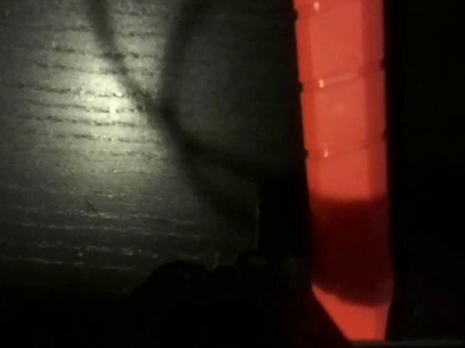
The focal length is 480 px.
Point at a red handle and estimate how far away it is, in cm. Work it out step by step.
Pixel: (346, 108)
Endpoints: (303, 141), (385, 138)
Size in pixels = sqrt((385 - 303)^2 + (141 - 138)^2) = 82 px
True size: about 2.3 cm
Depth = focal length * true size / size in pixels = 480 * 2.3 / 82 = 13.5 cm
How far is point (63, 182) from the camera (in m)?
0.18
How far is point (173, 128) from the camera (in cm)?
16.6
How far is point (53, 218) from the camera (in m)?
0.18
